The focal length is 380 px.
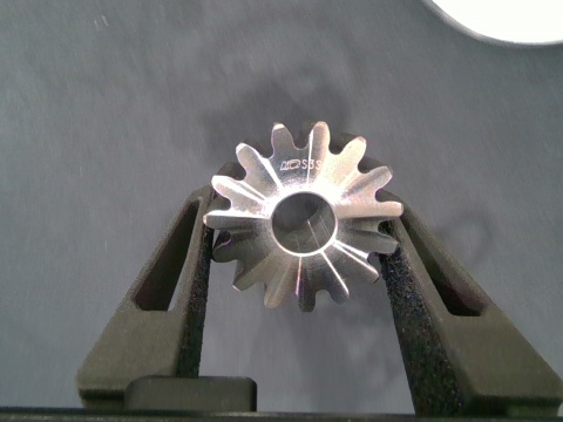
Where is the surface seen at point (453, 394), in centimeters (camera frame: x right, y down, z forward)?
(3.1, 3.3, 7.0)

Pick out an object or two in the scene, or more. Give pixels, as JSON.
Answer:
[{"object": "larger gear", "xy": [302, 217]}]

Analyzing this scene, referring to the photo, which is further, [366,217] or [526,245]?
[526,245]

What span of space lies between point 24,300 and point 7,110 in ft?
0.298

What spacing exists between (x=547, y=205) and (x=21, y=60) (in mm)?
249

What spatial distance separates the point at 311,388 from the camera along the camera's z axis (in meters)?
0.203

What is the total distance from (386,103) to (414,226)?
3.50 inches

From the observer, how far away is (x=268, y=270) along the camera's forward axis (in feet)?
0.328

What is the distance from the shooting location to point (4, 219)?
0.557 ft

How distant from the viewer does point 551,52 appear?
6.77 inches

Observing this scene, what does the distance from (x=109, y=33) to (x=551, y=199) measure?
0.708 ft

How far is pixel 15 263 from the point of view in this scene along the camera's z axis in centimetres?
17.5

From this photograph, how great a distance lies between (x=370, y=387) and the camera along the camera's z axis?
0.205 m

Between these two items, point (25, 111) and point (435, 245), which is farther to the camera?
point (25, 111)

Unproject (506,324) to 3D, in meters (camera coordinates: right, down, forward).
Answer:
(0.044, 0.022, 0.077)

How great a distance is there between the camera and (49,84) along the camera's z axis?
158 mm

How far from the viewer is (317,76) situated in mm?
166

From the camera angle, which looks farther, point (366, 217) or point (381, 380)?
point (381, 380)
